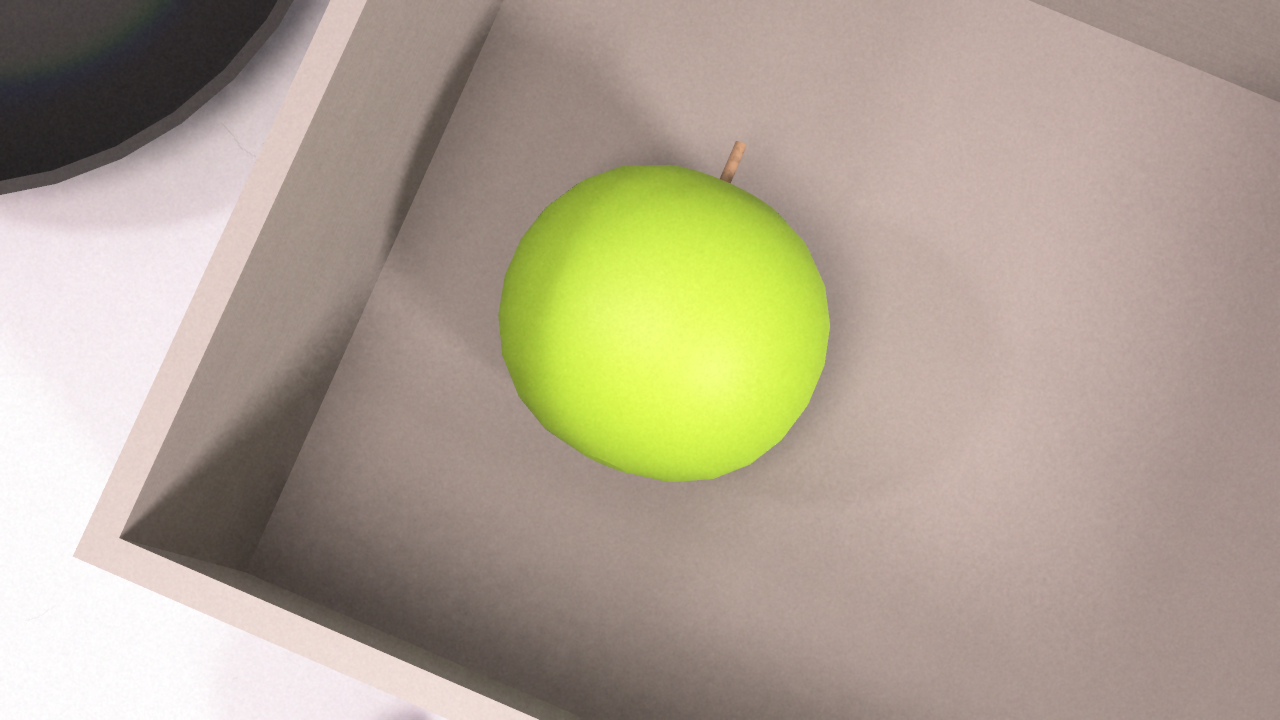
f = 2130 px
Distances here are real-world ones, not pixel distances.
est. distance point (696,591) to point (835,291) - 74 millimeters.
point (895,534) observed depth - 469 millimeters.
estimated depth of point (519,484) - 470 millimeters.
distance camera to point (998,72) - 485 millimeters.
estimated depth of point (835,291) - 477 millimeters.
depth to point (8,390) - 476 millimeters.
point (722,32) distance from lens - 486 millimeters.
